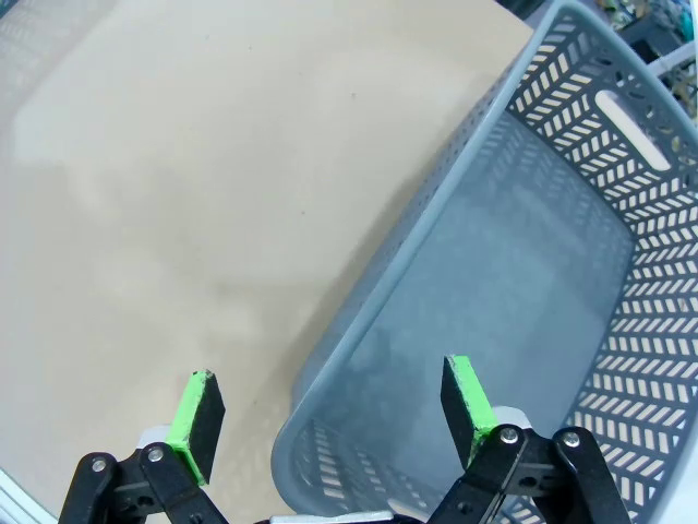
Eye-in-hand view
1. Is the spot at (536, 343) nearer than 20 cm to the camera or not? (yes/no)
No.
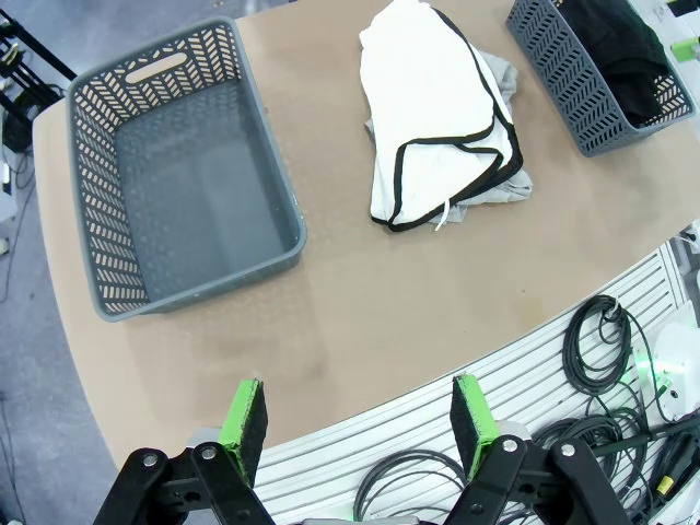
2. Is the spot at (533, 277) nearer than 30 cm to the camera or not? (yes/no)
No.
